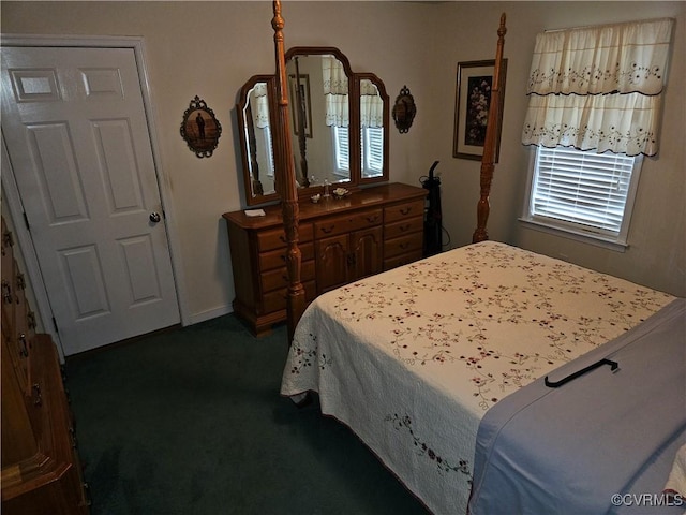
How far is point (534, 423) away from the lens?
50.0 inches

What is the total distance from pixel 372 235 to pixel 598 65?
196cm

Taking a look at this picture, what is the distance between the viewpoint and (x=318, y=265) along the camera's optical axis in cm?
334

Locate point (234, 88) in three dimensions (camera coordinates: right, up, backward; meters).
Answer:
(-0.78, 1.22, -3.05)

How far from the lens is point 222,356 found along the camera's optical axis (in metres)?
2.94

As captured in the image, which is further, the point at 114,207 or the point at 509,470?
the point at 114,207

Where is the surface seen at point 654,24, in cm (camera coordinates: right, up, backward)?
(183, 137, -249)

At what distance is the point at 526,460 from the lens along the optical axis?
1206mm

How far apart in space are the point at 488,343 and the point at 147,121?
8.22 feet

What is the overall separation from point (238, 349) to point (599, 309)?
2245 mm

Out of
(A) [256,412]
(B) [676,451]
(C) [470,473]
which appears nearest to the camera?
(B) [676,451]

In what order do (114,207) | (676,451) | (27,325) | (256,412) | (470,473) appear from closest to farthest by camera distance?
(676,451) → (470,473) → (27,325) → (256,412) → (114,207)

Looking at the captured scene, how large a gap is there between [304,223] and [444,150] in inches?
71.4

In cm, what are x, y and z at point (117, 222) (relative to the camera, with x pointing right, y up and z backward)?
(-154, 24, -289)

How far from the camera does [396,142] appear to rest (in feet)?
13.4

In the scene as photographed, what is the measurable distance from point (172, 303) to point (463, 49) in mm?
3256

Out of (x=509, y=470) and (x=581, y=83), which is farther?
(x=581, y=83)

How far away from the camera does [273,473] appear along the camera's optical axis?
2014 millimetres

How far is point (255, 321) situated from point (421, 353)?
180 cm

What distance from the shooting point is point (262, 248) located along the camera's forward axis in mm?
2982

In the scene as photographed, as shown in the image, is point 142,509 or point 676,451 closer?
point 676,451

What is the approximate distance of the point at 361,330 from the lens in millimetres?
1829

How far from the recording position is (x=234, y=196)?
128 inches
